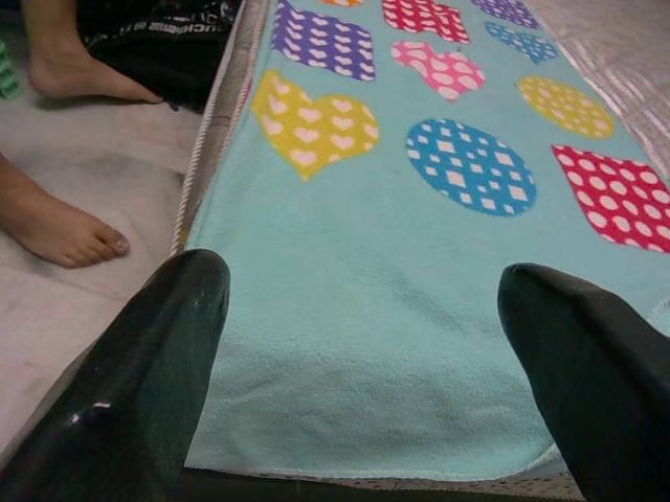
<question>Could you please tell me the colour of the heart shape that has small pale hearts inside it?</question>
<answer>Yellow</answer>
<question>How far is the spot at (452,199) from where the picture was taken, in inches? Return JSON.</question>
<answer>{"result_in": 13.9}</answer>
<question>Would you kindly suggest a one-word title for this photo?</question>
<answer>Patterns</answer>
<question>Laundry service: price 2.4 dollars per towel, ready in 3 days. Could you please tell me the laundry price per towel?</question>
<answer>2.4 dollars</answer>
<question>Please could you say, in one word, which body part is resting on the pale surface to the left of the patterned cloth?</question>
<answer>Foot</answer>
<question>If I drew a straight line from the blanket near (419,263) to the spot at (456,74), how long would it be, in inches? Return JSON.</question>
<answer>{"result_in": 12.9}</answer>
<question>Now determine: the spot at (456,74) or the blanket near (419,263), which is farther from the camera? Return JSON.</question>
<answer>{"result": "spot at (456,74)"}</answer>
